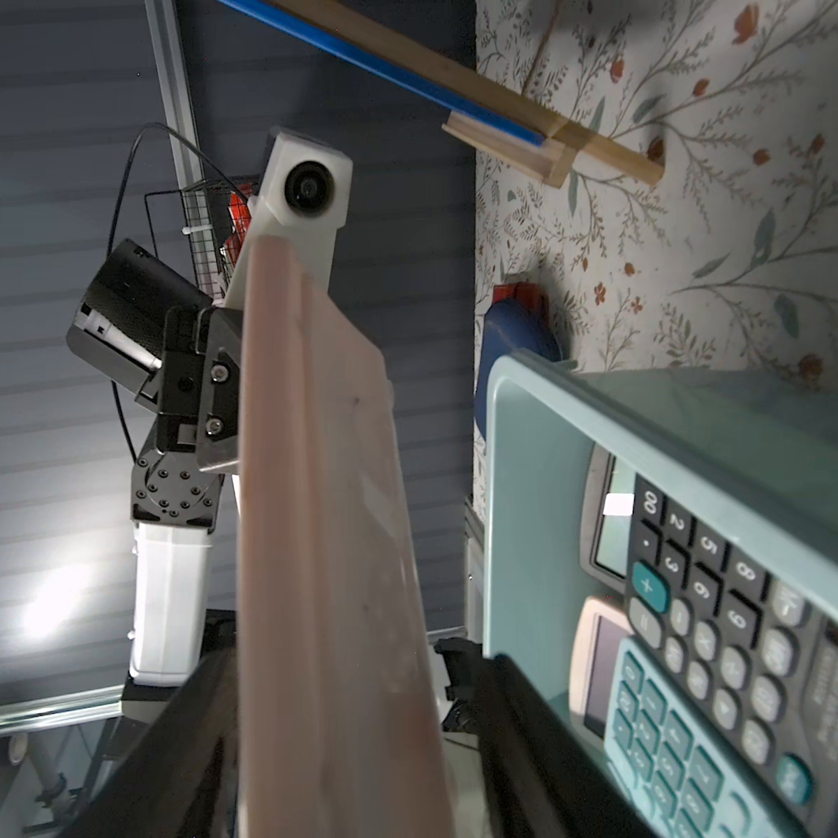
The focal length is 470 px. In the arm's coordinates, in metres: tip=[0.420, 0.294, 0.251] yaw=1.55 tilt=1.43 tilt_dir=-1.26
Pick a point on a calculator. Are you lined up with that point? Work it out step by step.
Calculator: at (774, 676)
Going straight down, the gripper lands at: (800, 608)
Gap right in the picture ≈ -0.006 m
Gap up in the picture ≈ -0.091 m
Picture right, in the arm's axes = (cos(yaw), sin(yaw)) = (cos(1.55), sin(1.55)) = (0.021, 1.000)
Picture up, in the arm's axes = (-sin(yaw), cos(yaw)) = (-1.000, 0.021)
Move = gap right * picture right + gap up * picture up = -0.006 * (0.021, 1.000) + (-0.091) * (-1.000, 0.021) = (0.091, -0.008) m
New position = tip + move = (0.420, 0.294) + (0.091, -0.008) = (0.511, 0.286) m
Distance to move = sqrt(0.091^2 + (-0.008)^2) = 0.091 m
Lined up (within 0.02 m)? 0.091 >= 0.02, so no
